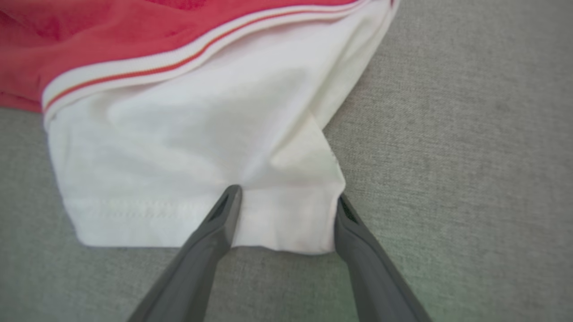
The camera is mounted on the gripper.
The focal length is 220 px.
[INFO] farthest of the spot at pixel (133,134) and the spot at pixel (481,58): The spot at pixel (481,58).
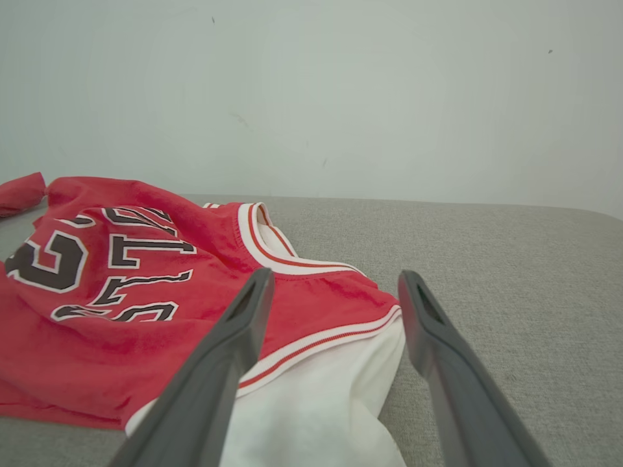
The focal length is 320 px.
[INFO] farthest of the spot at pixel (295,399) and the spot at pixel (283,268): The spot at pixel (283,268).
